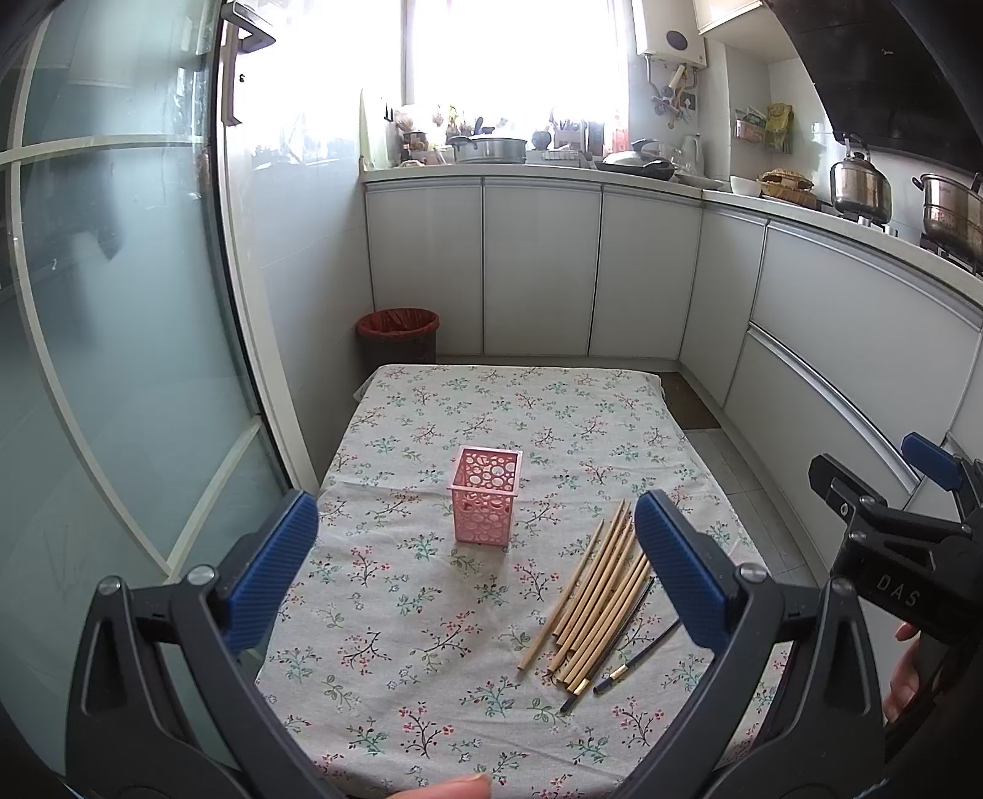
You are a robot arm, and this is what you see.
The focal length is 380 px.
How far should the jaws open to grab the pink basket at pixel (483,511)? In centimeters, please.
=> A gripper closing on the pink basket at pixel (483,511) needs an opening of about 6.8 centimeters.
